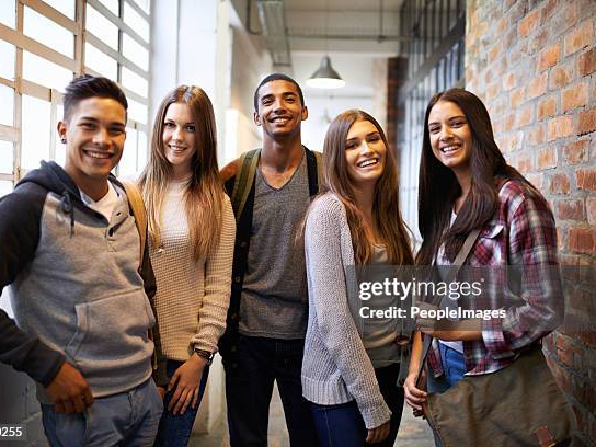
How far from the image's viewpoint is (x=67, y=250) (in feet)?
3.73

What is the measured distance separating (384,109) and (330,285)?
7.12 metres

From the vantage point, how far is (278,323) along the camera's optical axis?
5.60 feet

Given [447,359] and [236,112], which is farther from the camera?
[236,112]

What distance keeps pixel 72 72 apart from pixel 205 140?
0.75 m

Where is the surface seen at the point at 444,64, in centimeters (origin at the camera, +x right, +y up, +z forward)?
(125, 136, 499)

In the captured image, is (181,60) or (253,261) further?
(181,60)

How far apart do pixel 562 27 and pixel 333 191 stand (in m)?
0.87

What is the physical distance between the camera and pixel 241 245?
173cm

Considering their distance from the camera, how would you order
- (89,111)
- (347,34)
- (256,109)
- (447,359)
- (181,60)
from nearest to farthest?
(89,111) → (447,359) → (256,109) → (181,60) → (347,34)

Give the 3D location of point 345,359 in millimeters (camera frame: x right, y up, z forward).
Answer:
(117, -334, 1429)

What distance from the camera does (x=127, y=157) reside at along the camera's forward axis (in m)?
2.81

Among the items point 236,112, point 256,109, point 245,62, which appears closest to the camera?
point 256,109

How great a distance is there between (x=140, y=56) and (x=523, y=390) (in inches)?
93.3

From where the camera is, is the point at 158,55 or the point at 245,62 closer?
the point at 158,55

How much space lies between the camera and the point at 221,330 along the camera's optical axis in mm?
1578

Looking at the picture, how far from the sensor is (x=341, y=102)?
42.9 ft

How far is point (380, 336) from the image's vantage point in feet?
5.06

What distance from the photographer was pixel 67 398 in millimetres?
1130

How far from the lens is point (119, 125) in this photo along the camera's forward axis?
1.27 m

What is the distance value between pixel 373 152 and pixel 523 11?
96 cm

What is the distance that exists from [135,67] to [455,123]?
70.4 inches

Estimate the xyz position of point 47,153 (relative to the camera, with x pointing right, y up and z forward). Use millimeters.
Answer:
(-855, 238, 1970)
